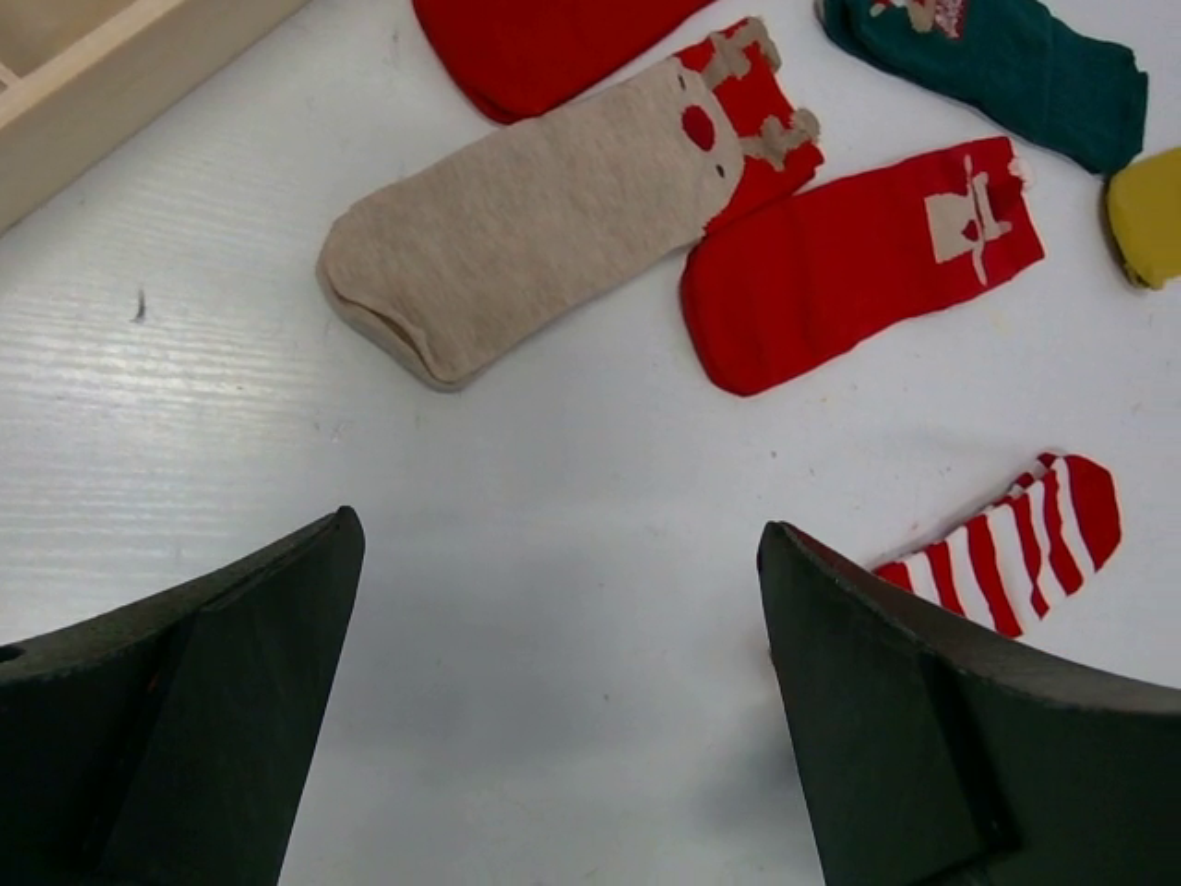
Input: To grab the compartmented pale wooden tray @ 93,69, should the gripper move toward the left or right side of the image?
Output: left
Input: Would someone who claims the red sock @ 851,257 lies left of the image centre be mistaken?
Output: yes
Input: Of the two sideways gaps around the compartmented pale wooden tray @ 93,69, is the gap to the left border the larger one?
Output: no
